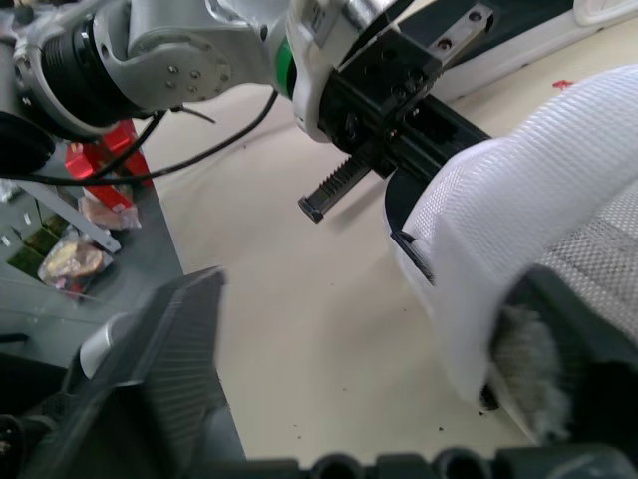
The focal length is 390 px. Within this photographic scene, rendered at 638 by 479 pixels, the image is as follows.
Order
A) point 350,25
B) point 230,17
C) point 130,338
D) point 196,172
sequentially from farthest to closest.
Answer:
point 196,172, point 230,17, point 350,25, point 130,338

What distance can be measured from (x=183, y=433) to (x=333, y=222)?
0.158 meters

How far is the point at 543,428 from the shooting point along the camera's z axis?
0.253 ft

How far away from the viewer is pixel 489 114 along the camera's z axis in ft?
0.741

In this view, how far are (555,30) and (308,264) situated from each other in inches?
7.91

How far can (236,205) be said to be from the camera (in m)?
0.261

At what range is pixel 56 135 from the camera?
0.761ft

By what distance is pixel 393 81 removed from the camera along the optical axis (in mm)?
152

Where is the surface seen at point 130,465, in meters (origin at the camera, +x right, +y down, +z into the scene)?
(-0.032, 0.037, 0.064)

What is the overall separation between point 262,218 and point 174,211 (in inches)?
3.10

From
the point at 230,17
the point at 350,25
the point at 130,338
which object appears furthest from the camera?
the point at 230,17

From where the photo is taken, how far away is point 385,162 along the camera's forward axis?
18.0 centimetres

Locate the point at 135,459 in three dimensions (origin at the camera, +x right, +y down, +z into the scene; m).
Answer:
(-0.032, 0.037, 0.066)

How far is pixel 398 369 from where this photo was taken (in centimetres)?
16.1

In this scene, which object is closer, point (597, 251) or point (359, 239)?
point (597, 251)

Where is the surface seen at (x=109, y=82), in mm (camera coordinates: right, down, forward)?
(-112, -85, 204)

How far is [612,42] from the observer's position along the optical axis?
0.222m

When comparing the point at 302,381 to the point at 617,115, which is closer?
the point at 617,115

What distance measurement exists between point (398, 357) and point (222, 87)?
16.4cm

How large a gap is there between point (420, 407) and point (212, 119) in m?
0.278

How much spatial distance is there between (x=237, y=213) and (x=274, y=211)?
2.8 centimetres

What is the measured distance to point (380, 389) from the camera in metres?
0.160

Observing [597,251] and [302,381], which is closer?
[597,251]
